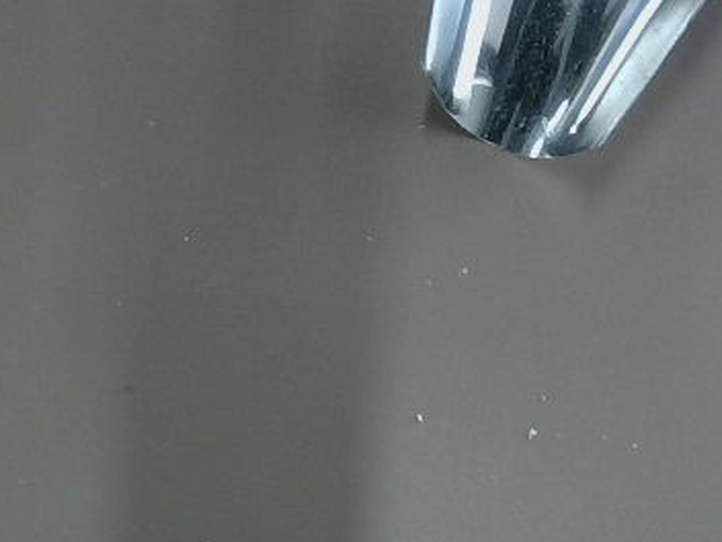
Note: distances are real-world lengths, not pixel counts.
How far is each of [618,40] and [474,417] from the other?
0.466 ft

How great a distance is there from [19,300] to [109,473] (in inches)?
2.78

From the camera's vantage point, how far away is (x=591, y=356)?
1.103ft

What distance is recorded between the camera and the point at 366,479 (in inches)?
13.70

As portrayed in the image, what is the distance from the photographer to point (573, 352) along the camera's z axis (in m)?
0.337

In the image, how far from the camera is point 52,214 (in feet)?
1.177

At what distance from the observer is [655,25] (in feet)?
1.001

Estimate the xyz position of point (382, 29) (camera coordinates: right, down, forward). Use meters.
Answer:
(0.008, -0.087, 0.341)

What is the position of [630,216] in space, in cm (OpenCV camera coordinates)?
(9.7, -1.9, 33.3)

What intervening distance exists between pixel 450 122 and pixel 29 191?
155mm

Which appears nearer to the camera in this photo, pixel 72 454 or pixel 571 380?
pixel 571 380

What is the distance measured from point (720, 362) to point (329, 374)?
0.141 meters

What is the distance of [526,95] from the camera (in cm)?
32.0

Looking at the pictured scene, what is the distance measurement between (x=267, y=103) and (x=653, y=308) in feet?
0.518

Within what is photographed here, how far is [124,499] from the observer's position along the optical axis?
1.179 feet

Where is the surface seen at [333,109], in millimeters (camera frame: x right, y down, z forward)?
(-10, -59, 345)

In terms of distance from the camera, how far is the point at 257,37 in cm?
34.7

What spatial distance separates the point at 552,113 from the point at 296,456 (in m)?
0.153

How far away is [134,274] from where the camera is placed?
0.356 m
